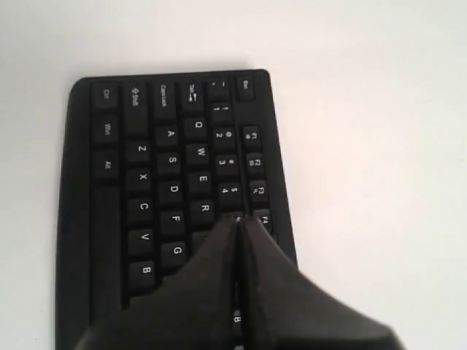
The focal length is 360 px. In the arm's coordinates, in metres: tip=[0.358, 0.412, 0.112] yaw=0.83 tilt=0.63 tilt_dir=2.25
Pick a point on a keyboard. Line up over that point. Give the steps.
Keyboard: at (169, 152)
Going straight down, the gripper lands at: (211, 259)
Offset right in the image ≈ -0.030 m
Offset up in the image ≈ 0.066 m
Image right, in the arm's axes = (cos(yaw), sin(yaw)) = (cos(0.83), sin(0.83)) = (0.675, 0.738)
Image up, in the arm's axes = (-sin(yaw), cos(yaw)) = (-0.738, 0.675)
Move = offset right × image right + offset up × image up = -0.030 × (0.675, 0.738) + 0.066 × (-0.738, 0.675) = (-0.069, 0.022) m
Goal = tip + move = (0.358, 0.412) + (-0.069, 0.022) = (0.289, 0.434) m
Distance to move = √((-0.069)² + 0.022²) = 0.072 m
Lined up to begin with (within 0.02 m)? 0.072 ≥ 0.02, so no
